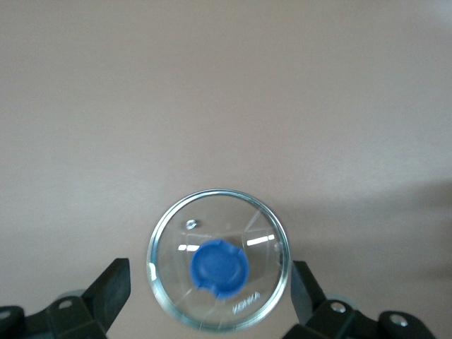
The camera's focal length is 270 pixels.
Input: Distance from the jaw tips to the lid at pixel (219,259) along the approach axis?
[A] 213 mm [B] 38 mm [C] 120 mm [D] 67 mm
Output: C
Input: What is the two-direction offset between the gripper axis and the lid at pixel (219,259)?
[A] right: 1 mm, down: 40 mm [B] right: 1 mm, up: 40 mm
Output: A
